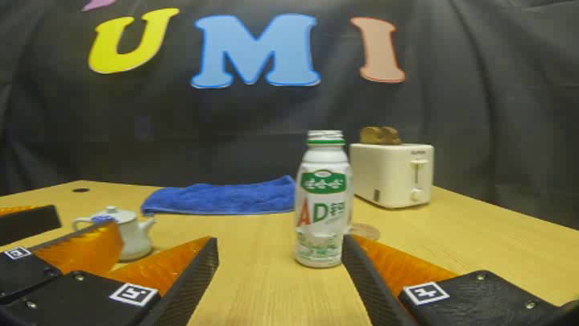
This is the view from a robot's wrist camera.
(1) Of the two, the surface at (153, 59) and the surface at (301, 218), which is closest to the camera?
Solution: surface at (301, 218)
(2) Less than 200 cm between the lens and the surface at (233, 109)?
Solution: yes
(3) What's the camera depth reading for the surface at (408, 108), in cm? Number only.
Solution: 68.4
